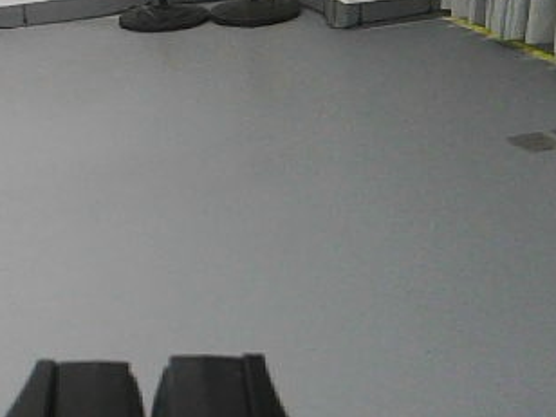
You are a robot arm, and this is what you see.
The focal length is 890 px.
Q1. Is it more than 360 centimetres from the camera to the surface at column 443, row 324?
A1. no

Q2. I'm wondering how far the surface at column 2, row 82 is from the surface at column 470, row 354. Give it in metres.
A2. Just about 2.114 metres.

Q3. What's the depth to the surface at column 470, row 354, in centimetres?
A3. Around 167.1 centimetres.

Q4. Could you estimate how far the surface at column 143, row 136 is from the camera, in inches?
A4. Close to 104.6 inches.

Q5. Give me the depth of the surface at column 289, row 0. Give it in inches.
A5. 155.1 inches or so.

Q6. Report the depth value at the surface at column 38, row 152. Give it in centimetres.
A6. Roughly 255.3 centimetres from the viewpoint.

